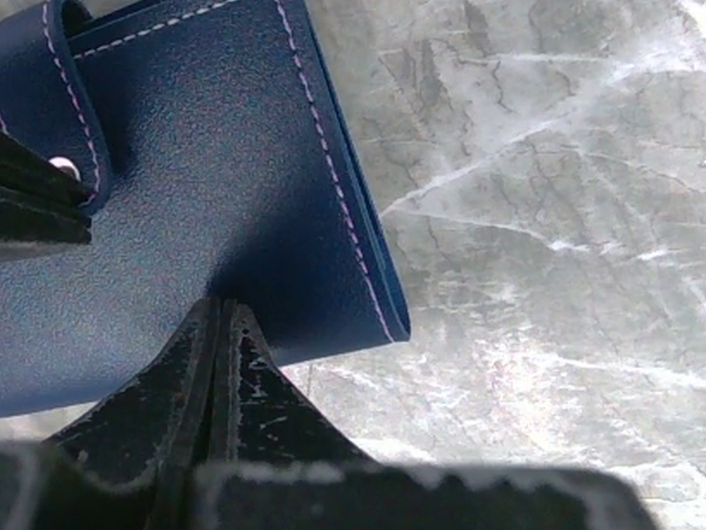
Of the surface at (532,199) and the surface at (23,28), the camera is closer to the surface at (23,28).
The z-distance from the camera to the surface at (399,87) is 14.1 centimetres.
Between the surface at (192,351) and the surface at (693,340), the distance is 9.8 centimetres.
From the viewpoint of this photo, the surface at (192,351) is 11.1 centimetres away.
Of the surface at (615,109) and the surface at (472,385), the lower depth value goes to the surface at (615,109).
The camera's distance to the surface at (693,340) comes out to 15.2 centimetres.
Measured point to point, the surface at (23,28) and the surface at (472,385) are 11.3 centimetres apart.
